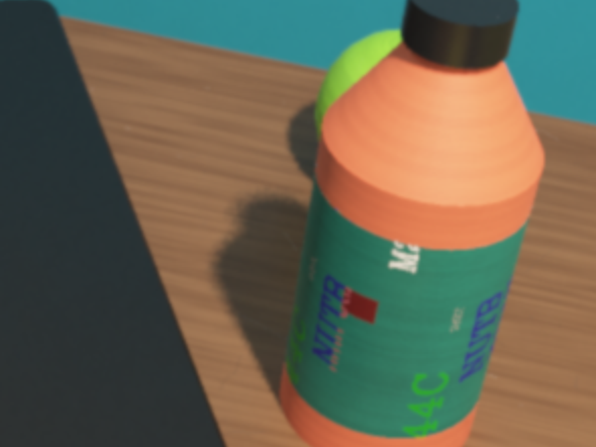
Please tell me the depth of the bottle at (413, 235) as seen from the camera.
400 mm
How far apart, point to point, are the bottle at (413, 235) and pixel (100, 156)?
186 mm
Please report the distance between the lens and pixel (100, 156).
551 mm
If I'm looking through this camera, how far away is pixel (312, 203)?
427 mm
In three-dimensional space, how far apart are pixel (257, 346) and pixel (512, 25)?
157 mm
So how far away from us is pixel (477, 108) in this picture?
393 mm
